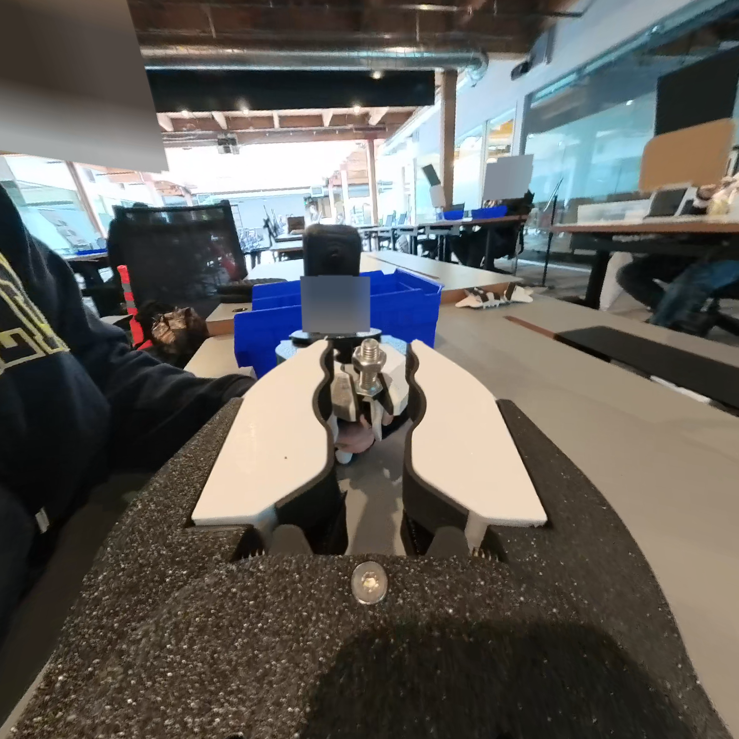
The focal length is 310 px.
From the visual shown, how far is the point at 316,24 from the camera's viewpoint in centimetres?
361.7

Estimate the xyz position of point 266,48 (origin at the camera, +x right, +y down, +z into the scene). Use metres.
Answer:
(-1.184, -3.693, 3.565)

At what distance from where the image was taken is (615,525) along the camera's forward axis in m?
0.060

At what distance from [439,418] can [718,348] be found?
1.840ft

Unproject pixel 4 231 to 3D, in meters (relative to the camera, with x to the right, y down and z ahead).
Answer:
(-0.273, -0.103, 0.232)

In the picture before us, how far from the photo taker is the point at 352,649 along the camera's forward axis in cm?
4.2

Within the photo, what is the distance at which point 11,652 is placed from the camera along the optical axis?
0.165 metres

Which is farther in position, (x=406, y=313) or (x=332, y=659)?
(x=406, y=313)

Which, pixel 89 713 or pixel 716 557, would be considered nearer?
pixel 89 713

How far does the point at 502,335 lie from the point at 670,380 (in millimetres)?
219

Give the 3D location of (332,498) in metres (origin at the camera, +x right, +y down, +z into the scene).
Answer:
(-0.009, 0.032, 0.077)

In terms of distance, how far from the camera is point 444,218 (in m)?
3.731

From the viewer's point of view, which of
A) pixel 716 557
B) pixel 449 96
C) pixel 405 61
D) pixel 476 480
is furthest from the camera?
pixel 449 96

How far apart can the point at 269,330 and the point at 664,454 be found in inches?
16.46

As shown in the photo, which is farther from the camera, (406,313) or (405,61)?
(405,61)

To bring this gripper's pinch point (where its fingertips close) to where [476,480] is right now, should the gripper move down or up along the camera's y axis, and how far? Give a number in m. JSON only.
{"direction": "down", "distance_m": 0.035}

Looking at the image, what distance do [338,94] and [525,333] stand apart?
5373 millimetres

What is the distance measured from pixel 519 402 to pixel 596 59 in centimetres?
557.4

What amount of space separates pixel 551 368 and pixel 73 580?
1.628 feet

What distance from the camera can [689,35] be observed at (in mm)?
3016

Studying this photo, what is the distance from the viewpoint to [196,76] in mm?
3921

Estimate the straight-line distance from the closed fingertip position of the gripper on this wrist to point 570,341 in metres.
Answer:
0.462

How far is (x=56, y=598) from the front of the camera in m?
0.189

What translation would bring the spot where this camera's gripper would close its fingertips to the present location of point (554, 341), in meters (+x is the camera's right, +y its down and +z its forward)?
(0.291, -0.033, 0.343)

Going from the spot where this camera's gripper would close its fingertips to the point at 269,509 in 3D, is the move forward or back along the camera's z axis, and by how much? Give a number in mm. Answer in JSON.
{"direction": "back", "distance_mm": 80}

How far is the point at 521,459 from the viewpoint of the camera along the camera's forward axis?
73 millimetres

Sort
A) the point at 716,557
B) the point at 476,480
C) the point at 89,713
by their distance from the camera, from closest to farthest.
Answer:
the point at 89,713, the point at 476,480, the point at 716,557
